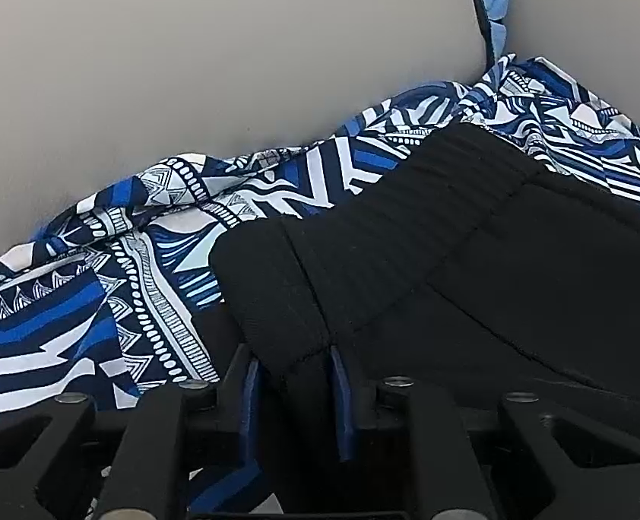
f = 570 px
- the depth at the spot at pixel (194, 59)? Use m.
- 0.258 metres
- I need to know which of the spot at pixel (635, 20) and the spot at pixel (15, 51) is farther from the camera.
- the spot at pixel (635, 20)
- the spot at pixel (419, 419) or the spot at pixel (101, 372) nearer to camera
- the spot at pixel (419, 419)
